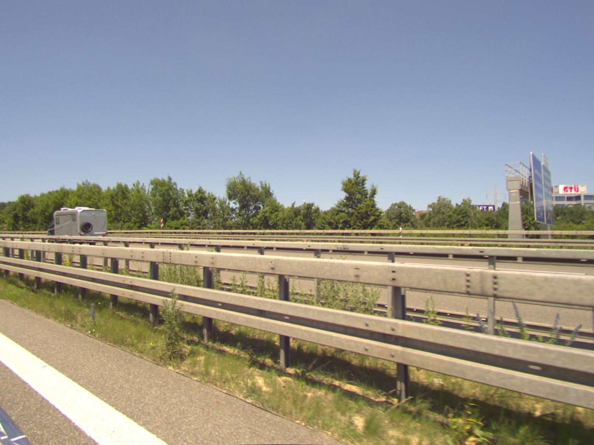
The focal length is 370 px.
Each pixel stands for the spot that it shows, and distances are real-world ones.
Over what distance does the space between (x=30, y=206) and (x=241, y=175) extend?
164 ft

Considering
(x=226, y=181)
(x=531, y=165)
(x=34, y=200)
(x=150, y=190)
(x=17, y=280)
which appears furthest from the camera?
(x=34, y=200)

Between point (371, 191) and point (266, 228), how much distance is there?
11554 mm

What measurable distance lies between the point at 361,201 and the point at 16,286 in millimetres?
22599

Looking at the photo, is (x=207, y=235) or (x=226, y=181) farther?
(x=207, y=235)

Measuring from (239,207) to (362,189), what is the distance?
550 inches

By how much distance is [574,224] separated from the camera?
1485 inches

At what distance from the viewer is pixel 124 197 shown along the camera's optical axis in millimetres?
47057

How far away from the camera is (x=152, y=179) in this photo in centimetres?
4367

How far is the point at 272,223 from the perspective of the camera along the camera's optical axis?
107ft

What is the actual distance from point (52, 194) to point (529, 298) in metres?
76.6

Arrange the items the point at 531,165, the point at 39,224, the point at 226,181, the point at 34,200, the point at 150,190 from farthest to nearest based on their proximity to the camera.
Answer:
the point at 34,200
the point at 39,224
the point at 150,190
the point at 226,181
the point at 531,165

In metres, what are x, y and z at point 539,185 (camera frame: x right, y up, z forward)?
(18.00, 2.71, 28.32)

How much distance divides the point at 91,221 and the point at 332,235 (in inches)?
686

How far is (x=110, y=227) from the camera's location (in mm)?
25955

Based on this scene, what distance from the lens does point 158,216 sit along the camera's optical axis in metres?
47.4

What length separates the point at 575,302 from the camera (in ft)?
7.71

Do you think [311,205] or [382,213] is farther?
[311,205]

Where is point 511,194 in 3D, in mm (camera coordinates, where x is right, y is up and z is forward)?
(13972, 1809, 24828)

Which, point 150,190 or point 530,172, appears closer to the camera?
point 530,172

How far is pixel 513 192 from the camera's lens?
2475 centimetres

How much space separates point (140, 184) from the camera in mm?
48732

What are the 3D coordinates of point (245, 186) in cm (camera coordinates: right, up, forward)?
(-477, 323, 3411)
